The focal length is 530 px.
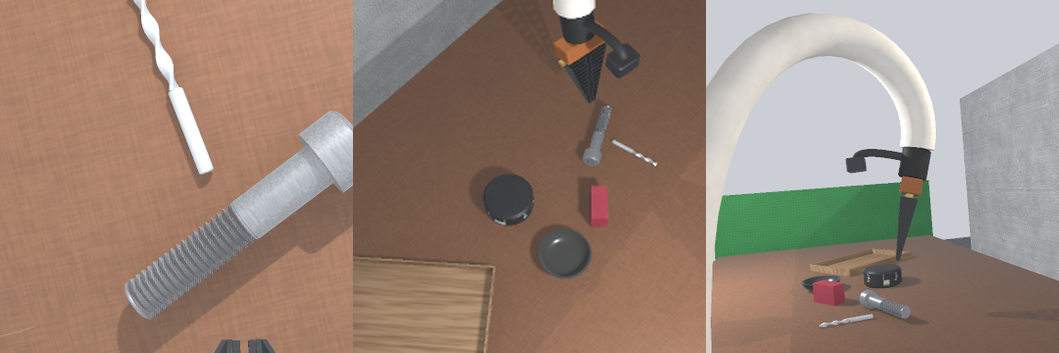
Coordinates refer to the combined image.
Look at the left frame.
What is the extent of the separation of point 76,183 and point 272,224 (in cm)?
9.5

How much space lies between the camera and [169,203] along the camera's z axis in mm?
248

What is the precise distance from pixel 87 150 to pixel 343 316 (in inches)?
5.55

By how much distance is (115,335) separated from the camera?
0.26 meters

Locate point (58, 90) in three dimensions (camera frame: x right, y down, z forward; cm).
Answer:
(-5.4, -4.0, 25.4)

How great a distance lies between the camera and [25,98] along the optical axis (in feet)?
0.84

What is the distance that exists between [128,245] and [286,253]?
74 millimetres

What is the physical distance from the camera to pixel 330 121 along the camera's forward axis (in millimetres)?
210

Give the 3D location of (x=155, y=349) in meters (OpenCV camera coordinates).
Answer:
(-0.010, 0.082, 0.253)

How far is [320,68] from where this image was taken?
23.4cm

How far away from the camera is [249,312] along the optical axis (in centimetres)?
24.5

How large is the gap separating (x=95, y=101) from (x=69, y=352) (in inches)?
4.71

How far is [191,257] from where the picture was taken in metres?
0.23

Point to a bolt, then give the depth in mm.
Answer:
(256, 212), 217 mm

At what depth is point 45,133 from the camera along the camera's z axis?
10.07 inches
